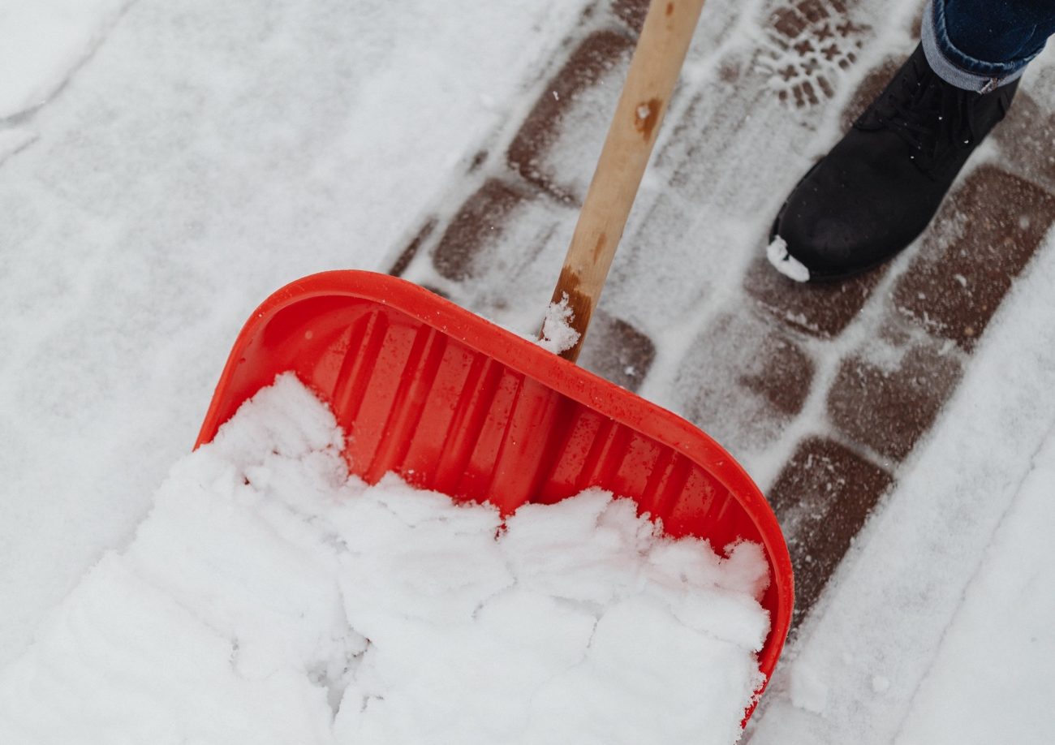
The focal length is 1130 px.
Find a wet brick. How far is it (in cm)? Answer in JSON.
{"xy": [823, 510], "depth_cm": 88.1}
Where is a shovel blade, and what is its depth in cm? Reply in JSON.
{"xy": [491, 414], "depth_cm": 78.6}
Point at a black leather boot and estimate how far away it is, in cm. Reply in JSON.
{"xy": [884, 175], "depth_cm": 90.3}
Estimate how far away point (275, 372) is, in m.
0.789
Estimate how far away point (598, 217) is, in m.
0.725
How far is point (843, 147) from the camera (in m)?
0.914
